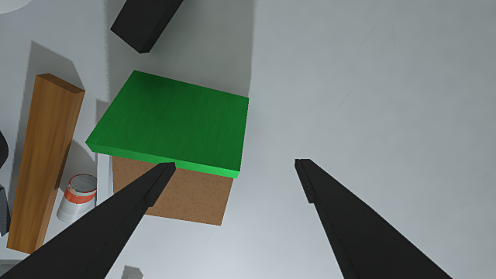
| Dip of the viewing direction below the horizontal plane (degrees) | 64° |
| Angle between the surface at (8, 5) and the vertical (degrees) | 4° |
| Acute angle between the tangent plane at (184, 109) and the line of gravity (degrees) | 30° |
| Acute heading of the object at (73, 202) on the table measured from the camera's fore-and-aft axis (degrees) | 39° |
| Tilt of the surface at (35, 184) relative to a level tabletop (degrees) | 0° |
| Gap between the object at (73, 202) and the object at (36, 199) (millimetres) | 13 mm |
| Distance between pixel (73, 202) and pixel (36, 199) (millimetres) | 53 mm |
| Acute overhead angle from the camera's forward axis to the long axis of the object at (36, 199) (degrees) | 36° |
